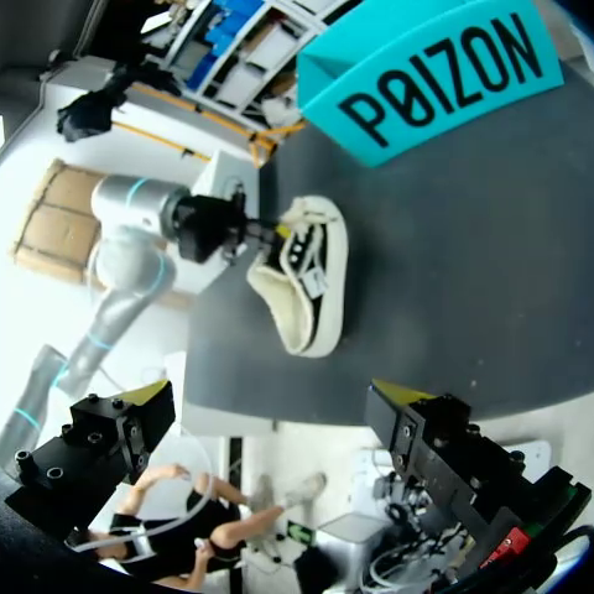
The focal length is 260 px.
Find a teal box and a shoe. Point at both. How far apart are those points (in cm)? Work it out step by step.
Teal box: at (374, 110), depth ≈ 25.8 cm
Shoe: at (300, 279), depth ≈ 33.2 cm
Gap in the image plane ≈ 23.7 cm
Depth gap = 33.2 - 25.8 = 7.4 cm
Distance = √(gap in the image plane² + depth gap²) = √(23.7² + 7.4²) = 24.8 cm
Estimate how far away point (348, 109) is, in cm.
26.7
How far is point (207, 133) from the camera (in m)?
1.968
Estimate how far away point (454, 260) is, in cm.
23.4
